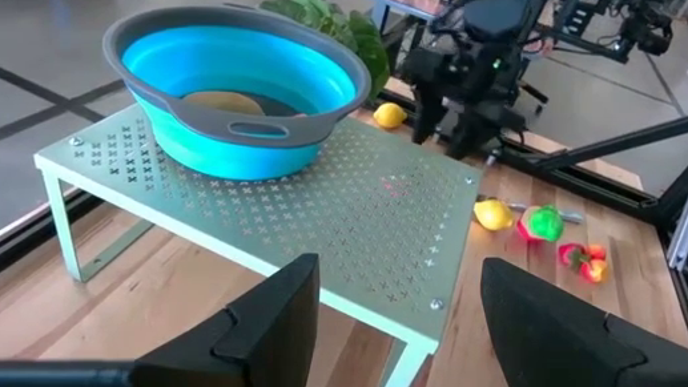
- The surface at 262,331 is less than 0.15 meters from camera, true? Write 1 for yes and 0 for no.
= 1
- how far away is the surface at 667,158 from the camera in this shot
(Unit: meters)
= 2.531
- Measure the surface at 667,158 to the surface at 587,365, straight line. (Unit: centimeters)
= 314.4
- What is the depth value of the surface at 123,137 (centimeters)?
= 36.1
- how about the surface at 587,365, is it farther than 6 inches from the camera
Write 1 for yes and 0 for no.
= 0
